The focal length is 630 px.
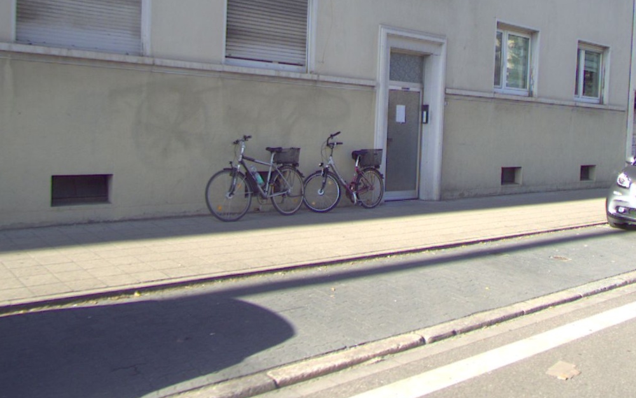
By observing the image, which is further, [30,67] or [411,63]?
[411,63]

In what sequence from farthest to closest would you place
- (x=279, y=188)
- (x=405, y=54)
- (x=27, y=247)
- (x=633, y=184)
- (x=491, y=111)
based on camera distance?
1. (x=491, y=111)
2. (x=405, y=54)
3. (x=633, y=184)
4. (x=279, y=188)
5. (x=27, y=247)

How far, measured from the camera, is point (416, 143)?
12175 millimetres

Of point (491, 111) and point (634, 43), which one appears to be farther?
point (634, 43)

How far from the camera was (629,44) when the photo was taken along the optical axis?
1643 cm

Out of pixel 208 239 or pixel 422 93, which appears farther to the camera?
pixel 422 93

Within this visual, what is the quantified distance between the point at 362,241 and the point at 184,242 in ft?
7.04

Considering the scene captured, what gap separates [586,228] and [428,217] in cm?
250

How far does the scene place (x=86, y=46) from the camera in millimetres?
7718

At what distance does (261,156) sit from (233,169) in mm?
469

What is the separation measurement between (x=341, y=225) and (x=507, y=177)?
6590 mm

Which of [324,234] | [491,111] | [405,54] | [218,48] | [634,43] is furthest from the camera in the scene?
[634,43]

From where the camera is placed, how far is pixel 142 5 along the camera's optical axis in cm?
807

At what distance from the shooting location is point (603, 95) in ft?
53.2

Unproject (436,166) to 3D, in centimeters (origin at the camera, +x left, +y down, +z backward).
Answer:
(-223, -60, -1201)

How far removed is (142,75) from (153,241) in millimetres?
2340

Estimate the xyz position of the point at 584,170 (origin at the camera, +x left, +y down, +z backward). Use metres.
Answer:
(-6.48, -0.67, -15.57)

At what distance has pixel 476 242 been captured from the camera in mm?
8386

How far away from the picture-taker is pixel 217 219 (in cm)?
850

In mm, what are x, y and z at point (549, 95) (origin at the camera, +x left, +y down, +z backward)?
(-5171, -2248, -14159)

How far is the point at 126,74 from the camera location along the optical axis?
7954mm

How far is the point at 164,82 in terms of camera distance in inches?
326

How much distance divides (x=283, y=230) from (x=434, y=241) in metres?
1.91
